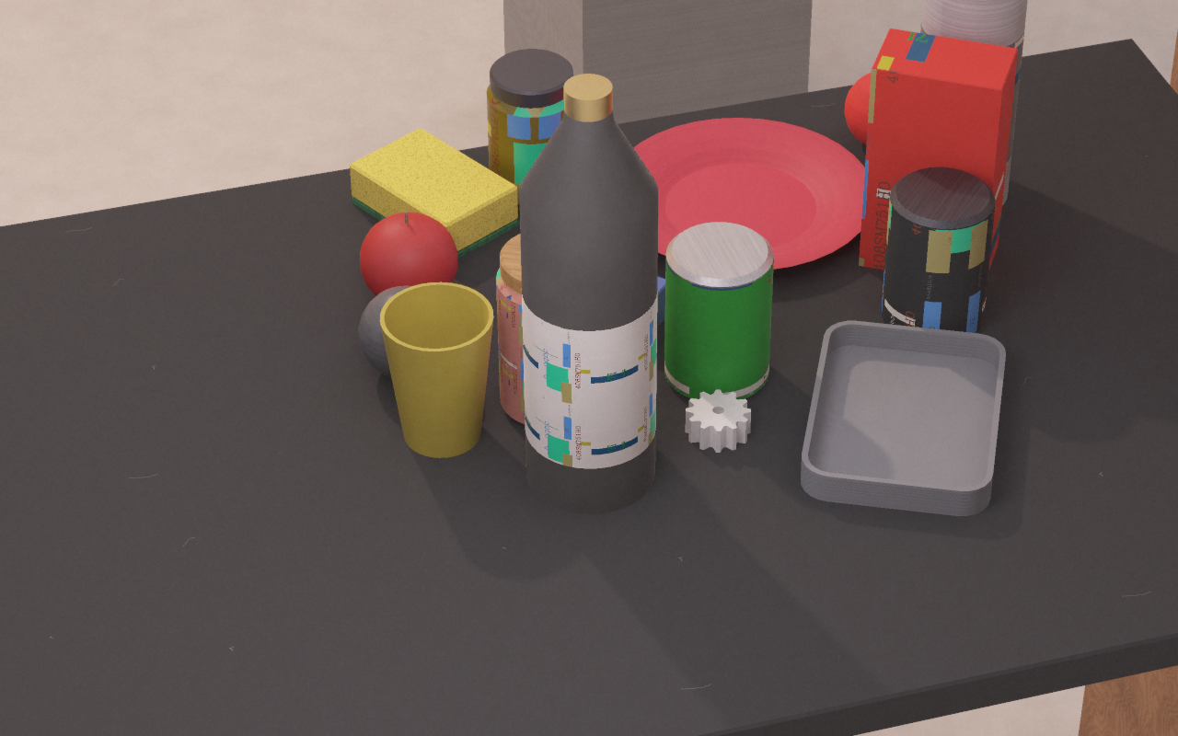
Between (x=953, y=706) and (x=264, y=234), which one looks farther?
(x=264, y=234)

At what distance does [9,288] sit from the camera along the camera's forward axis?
2146 millimetres

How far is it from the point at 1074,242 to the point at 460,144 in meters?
1.72

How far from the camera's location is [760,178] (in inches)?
88.38

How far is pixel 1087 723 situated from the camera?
2.92 m

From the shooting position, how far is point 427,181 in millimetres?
2186

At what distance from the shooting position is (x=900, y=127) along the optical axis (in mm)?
2075

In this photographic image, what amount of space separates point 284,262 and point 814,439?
437 millimetres

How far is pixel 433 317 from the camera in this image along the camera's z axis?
1990mm

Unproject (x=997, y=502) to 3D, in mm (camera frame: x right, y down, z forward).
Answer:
(274, 91, 1952)

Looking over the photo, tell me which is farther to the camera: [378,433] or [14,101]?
[14,101]

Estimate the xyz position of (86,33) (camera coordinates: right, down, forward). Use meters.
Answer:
(-0.697, -0.464, 4.029)

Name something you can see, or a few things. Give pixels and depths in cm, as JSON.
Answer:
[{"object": "can", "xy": [938, 250], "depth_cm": 202.9}, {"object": "jar", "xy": [524, 109], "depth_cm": 216.5}]

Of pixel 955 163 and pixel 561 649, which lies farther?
pixel 955 163

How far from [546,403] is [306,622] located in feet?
0.69

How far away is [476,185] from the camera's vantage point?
2.18 metres

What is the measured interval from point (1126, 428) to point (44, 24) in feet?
7.83

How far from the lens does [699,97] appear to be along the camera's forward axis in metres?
3.54
